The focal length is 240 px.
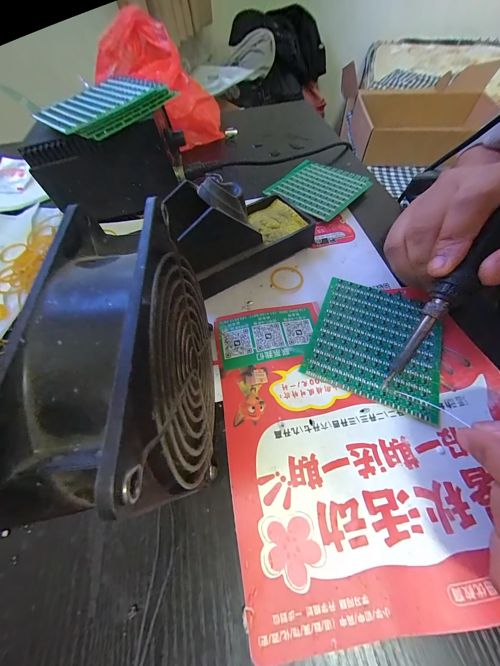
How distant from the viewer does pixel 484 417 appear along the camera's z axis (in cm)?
15.9

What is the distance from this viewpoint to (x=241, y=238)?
207 millimetres

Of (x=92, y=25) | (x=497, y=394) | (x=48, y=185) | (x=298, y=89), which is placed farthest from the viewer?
(x=298, y=89)

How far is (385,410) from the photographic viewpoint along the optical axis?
0.549ft

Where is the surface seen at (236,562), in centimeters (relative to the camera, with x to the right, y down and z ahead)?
(-0.7, 12.7, 13.4)

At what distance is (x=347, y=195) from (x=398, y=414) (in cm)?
25.1

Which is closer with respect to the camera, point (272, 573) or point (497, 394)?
point (272, 573)

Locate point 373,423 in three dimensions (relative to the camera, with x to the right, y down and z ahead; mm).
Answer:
(84, 62, 164)

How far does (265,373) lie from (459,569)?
143 millimetres

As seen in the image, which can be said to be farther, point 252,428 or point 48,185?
point 48,185

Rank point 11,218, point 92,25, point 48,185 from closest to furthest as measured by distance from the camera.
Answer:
1. point 48,185
2. point 11,218
3. point 92,25

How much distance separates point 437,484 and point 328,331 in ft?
0.38

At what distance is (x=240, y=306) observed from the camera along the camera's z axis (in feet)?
0.72

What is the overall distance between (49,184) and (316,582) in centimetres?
40.1

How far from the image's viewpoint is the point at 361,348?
188 mm

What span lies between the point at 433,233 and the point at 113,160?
0.981 feet

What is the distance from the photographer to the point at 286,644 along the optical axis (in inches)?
4.67

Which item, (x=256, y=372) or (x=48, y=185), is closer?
(x=256, y=372)

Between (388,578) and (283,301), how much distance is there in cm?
18.7

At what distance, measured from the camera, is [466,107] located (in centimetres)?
68.3

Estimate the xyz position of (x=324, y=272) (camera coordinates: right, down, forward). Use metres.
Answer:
(0.075, -0.061, 0.237)

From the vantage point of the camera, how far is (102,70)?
41.3cm

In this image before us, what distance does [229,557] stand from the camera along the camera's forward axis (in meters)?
0.14
